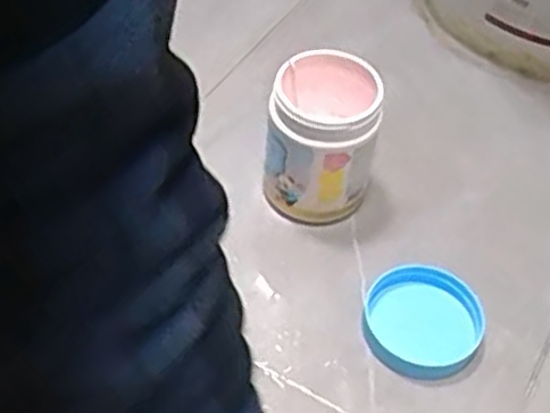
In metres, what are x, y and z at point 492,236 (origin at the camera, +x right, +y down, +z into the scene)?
(0.194, 0.027, 0.704)

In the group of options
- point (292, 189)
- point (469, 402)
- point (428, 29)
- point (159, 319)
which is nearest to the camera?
point (159, 319)

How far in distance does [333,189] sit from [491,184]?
15.9 centimetres

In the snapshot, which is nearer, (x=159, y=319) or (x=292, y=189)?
(x=159, y=319)

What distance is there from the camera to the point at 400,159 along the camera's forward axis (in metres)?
0.766

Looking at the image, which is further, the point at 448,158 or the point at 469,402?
the point at 448,158

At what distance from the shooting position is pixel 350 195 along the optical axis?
685mm

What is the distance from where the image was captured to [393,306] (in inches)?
25.49

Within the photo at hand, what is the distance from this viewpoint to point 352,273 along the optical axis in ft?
2.195

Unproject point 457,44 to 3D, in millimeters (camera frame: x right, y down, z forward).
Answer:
(190, -168, 828)

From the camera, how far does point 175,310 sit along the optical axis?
0.690 ft

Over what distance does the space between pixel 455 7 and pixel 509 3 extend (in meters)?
0.107

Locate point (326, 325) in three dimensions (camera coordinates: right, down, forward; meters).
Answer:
(0.042, 0.098, 0.639)

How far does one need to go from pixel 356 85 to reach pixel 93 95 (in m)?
0.460

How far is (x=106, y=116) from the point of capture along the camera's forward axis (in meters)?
0.202

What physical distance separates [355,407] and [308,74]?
0.884 feet

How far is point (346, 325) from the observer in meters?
0.637

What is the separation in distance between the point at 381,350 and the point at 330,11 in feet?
1.884

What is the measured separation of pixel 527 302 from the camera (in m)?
0.674

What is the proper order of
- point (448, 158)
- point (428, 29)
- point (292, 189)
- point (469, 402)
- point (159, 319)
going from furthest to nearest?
point (428, 29) → point (448, 158) → point (292, 189) → point (469, 402) → point (159, 319)

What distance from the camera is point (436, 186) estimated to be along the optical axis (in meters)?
0.738

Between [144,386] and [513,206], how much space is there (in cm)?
54.6

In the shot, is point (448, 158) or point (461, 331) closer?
point (461, 331)
